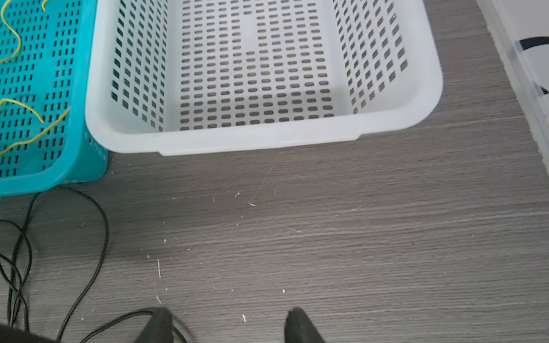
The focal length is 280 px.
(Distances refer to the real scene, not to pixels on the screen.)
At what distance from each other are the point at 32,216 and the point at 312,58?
0.352m

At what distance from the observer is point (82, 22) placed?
0.217 meters

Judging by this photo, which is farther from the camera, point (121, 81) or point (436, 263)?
point (436, 263)

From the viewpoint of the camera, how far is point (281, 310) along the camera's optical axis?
26.6 cm

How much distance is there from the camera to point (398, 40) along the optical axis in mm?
234

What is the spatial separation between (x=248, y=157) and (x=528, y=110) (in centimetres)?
29.0

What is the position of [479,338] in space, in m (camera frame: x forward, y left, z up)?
(0.267, -0.164, -0.127)

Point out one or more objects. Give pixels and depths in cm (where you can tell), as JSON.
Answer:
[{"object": "yellow cable", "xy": [19, 46]}, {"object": "white basket", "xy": [260, 142], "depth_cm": 19.8}]

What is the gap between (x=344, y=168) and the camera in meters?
0.303

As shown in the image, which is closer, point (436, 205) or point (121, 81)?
point (121, 81)

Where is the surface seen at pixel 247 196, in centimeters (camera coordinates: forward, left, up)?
(29.2, 3.0, -2.4)

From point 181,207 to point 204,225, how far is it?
0.099 feet

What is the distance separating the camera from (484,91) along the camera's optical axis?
0.328m

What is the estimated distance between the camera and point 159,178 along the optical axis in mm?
294

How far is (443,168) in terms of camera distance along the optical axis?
305 mm

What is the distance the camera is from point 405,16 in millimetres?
223

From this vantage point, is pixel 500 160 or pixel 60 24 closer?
pixel 500 160

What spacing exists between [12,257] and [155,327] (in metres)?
0.314
